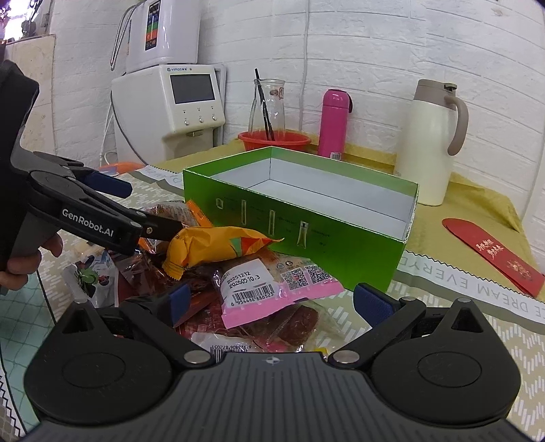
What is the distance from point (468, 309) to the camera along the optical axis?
0.07m

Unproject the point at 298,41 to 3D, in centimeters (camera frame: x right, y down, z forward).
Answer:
(6.9, -50.4, 58.1)

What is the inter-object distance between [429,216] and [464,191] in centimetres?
18.6

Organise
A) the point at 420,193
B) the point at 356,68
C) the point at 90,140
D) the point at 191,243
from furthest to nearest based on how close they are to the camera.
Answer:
the point at 90,140 → the point at 356,68 → the point at 420,193 → the point at 191,243

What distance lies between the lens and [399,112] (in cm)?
52.1

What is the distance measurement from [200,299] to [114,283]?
0.277 feet

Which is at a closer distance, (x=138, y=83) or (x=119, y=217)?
(x=119, y=217)

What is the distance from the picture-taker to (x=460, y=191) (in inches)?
18.90

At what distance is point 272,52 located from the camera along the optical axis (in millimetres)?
635

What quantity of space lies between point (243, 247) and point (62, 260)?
0.25m

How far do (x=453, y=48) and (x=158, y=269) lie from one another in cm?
69.8

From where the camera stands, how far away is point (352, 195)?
411 mm

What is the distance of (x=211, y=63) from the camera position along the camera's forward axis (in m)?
0.76

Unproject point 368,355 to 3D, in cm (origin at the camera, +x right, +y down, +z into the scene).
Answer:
(2.5, 3.5, 5.6)

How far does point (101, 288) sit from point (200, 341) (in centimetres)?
10.5

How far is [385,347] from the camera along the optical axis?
6.0 centimetres

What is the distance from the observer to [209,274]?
0.628ft

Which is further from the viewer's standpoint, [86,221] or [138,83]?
[138,83]

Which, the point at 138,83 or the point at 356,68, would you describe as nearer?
the point at 356,68

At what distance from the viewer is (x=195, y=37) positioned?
0.65 meters

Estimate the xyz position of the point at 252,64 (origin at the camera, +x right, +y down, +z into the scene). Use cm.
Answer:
(-6.6, -48.8, 68.6)

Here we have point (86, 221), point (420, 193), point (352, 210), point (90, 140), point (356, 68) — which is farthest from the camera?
point (90, 140)

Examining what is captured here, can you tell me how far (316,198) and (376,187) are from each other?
104mm
